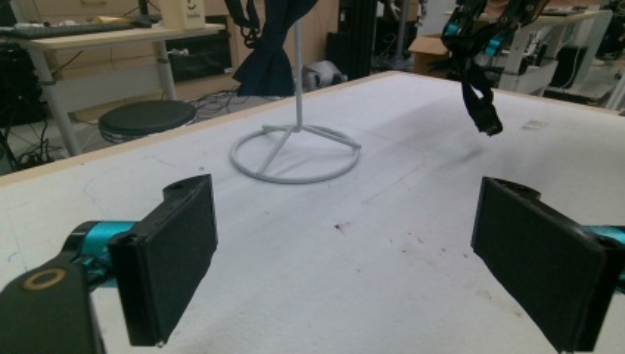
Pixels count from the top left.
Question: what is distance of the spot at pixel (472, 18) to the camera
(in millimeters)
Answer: 307 mm or so.

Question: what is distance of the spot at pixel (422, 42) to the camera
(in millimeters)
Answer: 2131 mm or so.

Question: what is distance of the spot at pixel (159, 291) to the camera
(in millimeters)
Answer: 65 mm or so.

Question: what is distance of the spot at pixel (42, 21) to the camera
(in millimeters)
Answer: 1779 mm or so.

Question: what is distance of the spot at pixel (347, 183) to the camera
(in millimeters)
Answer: 294 mm or so.

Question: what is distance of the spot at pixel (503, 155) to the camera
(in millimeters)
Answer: 349 mm or so.

